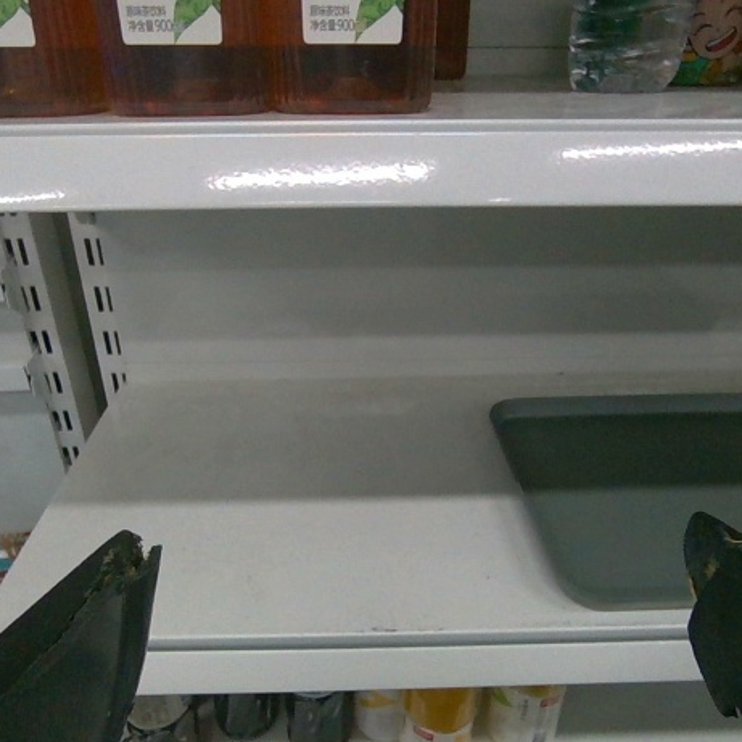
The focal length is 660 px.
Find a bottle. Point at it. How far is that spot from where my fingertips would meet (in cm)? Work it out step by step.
Where the fingertips would meet: at (413, 545), depth ~ 10.0 cm
Bottle: at (626, 44), depth ~ 38.3 cm
Forward = object depth - fingertip depth = 38.3 - 10.0 = 28.3 cm
Right of the fingertips ~ 15.0 cm
Down from the fingertips ~ -23.1 cm
Total distance = sqrt(forward**2 + right**2 + down**2) = sqrt(28.3**2 + 15.0**2 + (-23.1)**2) = 39.5 cm
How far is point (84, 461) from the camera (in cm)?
56.4
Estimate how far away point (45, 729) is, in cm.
7.3
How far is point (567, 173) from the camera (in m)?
0.239
